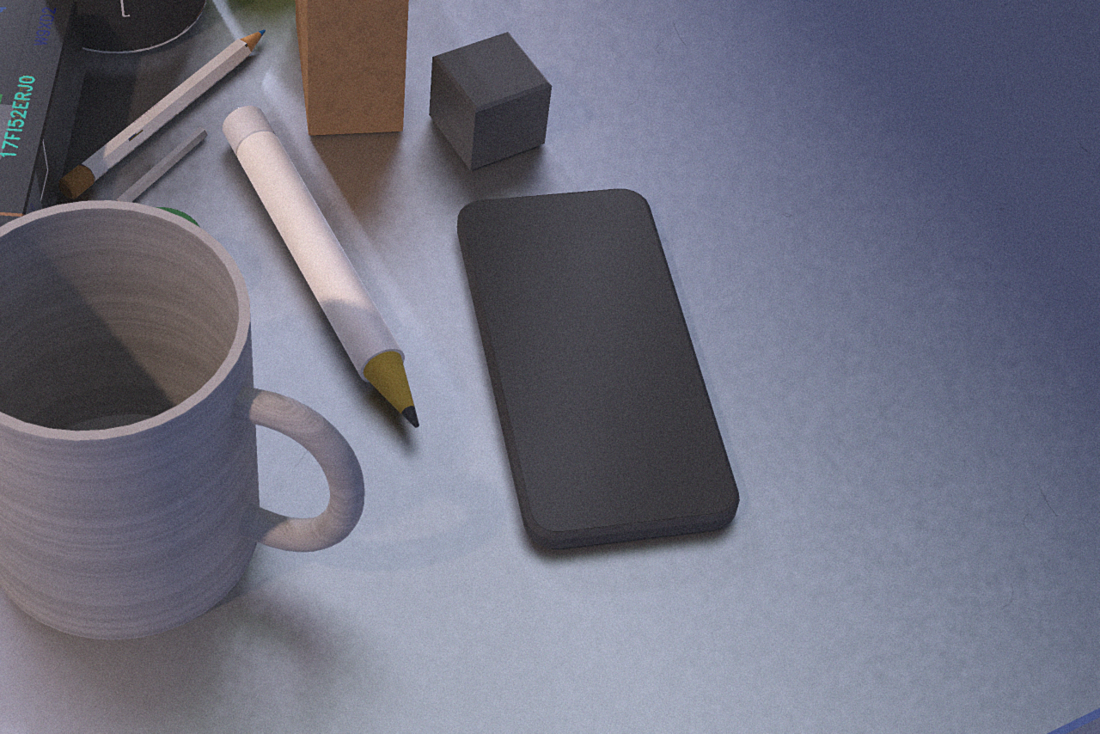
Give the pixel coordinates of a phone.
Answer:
(593, 370)

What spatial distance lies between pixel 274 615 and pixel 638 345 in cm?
15.5

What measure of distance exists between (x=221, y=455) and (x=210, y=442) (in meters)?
0.01

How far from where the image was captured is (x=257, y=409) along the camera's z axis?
0.52 metres

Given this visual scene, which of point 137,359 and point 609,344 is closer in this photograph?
point 137,359

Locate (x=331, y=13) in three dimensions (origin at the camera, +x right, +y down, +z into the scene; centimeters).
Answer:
(-7.5, -12.1, 65.5)

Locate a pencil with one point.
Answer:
[156, 117]

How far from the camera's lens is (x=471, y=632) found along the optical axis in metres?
0.58

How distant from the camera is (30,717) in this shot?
0.55 metres

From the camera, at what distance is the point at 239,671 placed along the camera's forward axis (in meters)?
0.56

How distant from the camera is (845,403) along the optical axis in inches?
25.45

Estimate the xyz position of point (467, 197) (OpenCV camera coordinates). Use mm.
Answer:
(-30, -61, 689)

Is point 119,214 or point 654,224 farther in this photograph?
point 654,224

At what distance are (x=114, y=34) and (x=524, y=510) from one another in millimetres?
250

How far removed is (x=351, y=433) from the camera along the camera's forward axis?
62.0 centimetres

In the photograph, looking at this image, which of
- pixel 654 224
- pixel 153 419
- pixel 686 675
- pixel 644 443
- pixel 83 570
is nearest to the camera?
pixel 153 419

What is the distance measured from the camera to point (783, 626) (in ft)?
1.94

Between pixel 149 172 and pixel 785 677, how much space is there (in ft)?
0.94

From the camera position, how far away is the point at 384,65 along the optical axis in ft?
2.23
